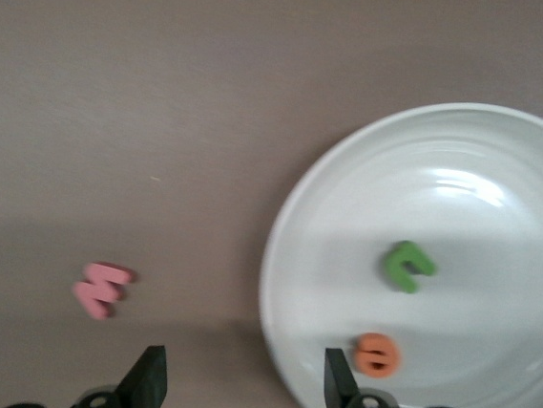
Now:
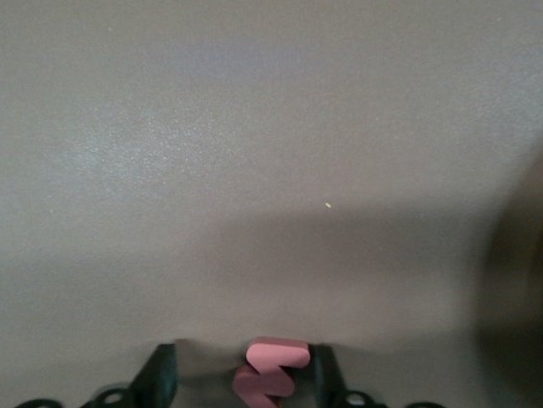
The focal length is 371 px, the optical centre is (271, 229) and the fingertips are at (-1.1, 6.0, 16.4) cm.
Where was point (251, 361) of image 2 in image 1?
[85, 275]
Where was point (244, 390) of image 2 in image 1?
[78, 293]
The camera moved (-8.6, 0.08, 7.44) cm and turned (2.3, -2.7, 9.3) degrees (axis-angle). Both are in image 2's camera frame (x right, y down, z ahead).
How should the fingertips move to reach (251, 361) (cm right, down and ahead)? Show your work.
Same point in image 1: (85, 275)
Lens distortion: small
Without the rotation = (85, 275) rotated by (-2.3, 2.7, -9.3) degrees = (116, 317)
Parallax in x = 116 - 251 = -135 px
Pixels from centre = 116 - 271 = -155 px
Depth = (focal length * move right - pixels from centre * move ahead) / parallax = (371 * (-8.6) - (-155) * 7.44) / (-135) = (-3190.6 - (-1153.2)) / (-135) = -2037.4 / (-135) = 15.1 cm
Right of the camera = (x - centre x) * depth / focal length = (251 - 271) * 15.1 / 371 = -0.8 cm
Down from the camera = (y - centre y) * depth / focal length = (361 - 229) * 15.1 / 371 = 5.4 cm
Offset = (right, down, depth) - fingertips = (-0.8, 5.4, 15.1) - (-1.1, 6.0, 16.4) = (0.3, -0.6, -1.3) cm
Between the fingers? yes
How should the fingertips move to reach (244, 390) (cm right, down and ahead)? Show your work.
Same point in image 1: (78, 293)
Lens distortion: small
Without the rotation = (78, 293) rotated by (-2.3, 2.7, -9.3) degrees = (112, 335)
Parallax in x = 112 - 244 = -132 px
Pixels from centre = 112 - 271 = -159 px
Depth = (focal length * move right - pixels from centre * move ahead) / parallax = (371 * (-8.6) - (-159) * 7.44) / (-132) = (-3190.6 - (-1182.96)) / (-132) = -2007.64 / (-132) = 15.2 cm
Right of the camera = (x - centre x) * depth / focal length = (244 - 271) * 15.2 / 371 = -1.1 cm
Down from the camera = (y - centre y) * depth / focal length = (390 - 229) * 15.2 / 371 = 6.6 cm
Offset = (right, down, depth) - fingertips = (-1.1, 6.6, 15.2) - (-1.1, 6.0, 16.4) = (0.0, 0.6, -1.2) cm
Between the fingers? yes
